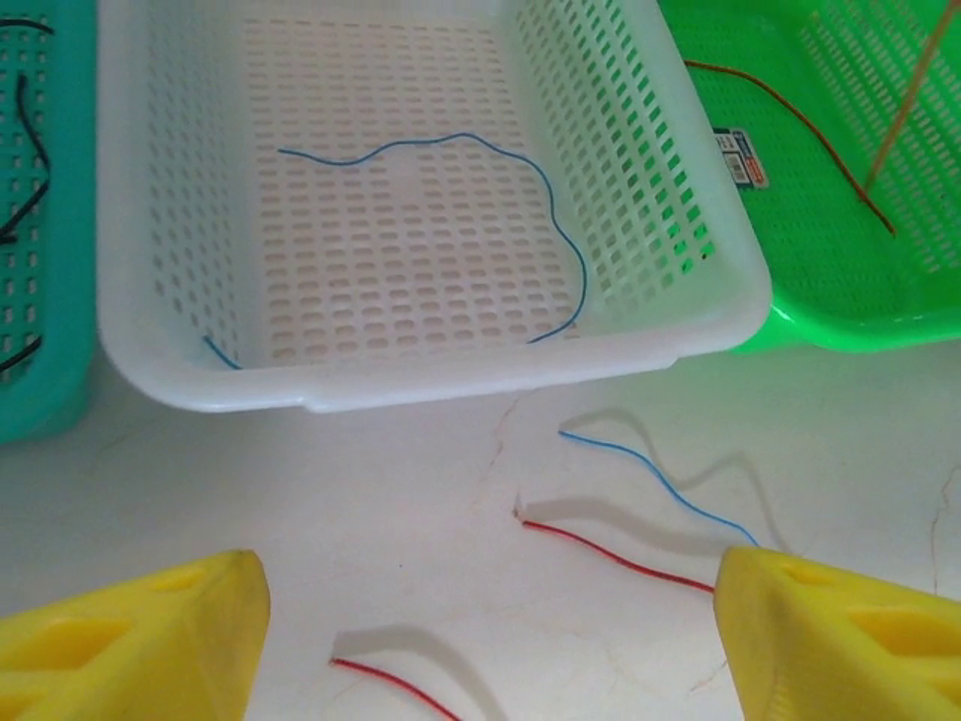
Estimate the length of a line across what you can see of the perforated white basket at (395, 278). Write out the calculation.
Actual size ≈ 26.2 cm
Edges: (99, 205), (741, 205)
Apparent size = 741 − 99 = 642 px
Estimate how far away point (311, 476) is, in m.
0.28
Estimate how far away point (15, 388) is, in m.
0.18
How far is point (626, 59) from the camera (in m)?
0.32
